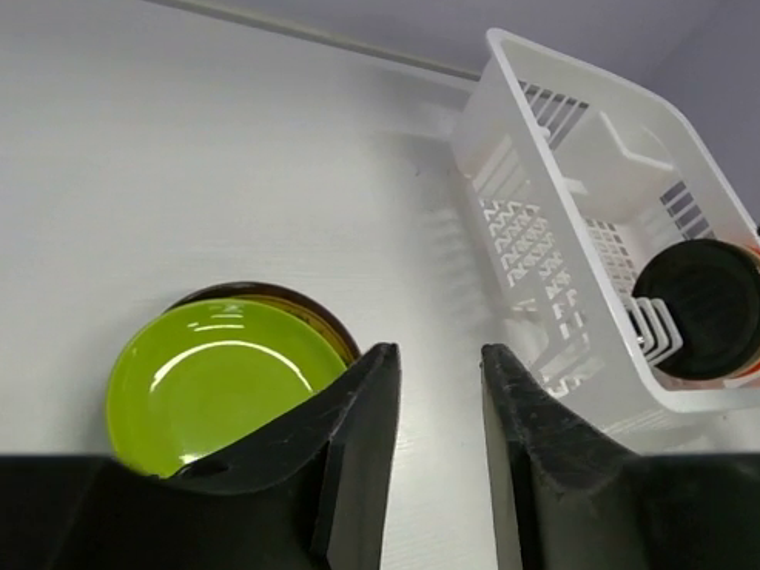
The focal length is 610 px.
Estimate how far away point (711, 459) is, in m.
0.033
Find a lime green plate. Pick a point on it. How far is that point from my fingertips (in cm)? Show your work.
Where the fingertips would meet: pixel (437, 353), depth ≈ 14.9 cm
Lime green plate: pixel (218, 367), depth ≈ 38.7 cm
Ahead = object depth - fingertip depth = 38.7 - 14.9 = 23.8 cm
Right of the fingertips ≈ -15.0 cm
Down from the fingertips ≈ 3.5 cm
Straight-line distance = √(ahead² + right² + down²) = √(23.8² + (-15.0)² + 3.5²) = 28.3 cm
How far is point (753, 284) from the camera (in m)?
0.584
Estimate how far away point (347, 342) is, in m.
0.416
